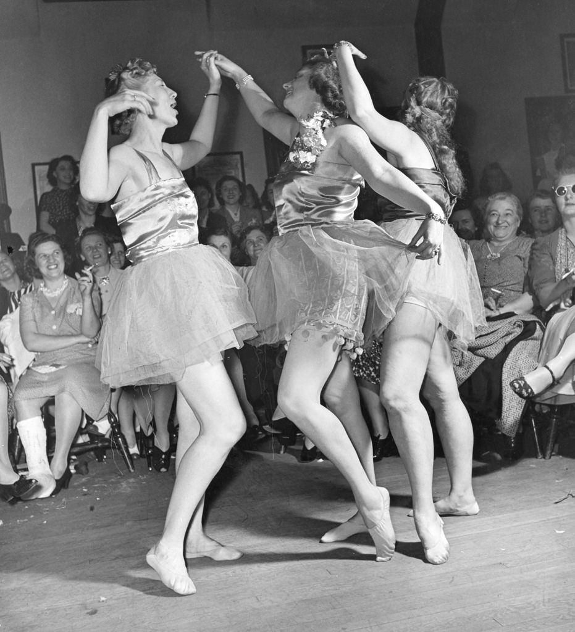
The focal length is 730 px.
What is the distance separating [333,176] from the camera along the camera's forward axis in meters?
2.40

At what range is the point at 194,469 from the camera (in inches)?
86.1

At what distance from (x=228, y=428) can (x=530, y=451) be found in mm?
1849

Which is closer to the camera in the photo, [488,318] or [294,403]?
[294,403]

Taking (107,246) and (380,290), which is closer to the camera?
(380,290)

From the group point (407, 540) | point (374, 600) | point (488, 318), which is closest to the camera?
point (374, 600)

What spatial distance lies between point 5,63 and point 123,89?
1.67m

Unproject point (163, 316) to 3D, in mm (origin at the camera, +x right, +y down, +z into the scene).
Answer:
(-388, 1, 2289)

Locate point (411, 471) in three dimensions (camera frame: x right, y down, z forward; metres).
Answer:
(0.40, 0.50, 2.34)

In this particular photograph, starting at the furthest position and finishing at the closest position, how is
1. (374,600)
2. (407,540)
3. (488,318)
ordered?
(488,318), (407,540), (374,600)

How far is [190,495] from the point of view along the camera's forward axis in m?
2.19

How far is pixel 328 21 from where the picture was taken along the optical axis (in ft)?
12.7

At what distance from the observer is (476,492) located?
115 inches

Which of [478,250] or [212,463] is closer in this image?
[212,463]

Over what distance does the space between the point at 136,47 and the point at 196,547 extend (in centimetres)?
265

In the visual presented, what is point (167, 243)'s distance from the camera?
2400mm

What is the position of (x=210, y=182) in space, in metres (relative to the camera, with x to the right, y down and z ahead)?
(-0.43, -0.75, 4.09)

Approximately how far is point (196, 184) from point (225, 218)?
0.82 ft

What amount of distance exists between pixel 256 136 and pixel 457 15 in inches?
49.1

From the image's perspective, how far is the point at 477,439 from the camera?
141 inches

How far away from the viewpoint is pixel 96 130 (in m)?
2.24

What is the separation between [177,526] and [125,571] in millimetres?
347

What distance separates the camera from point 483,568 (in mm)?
2176
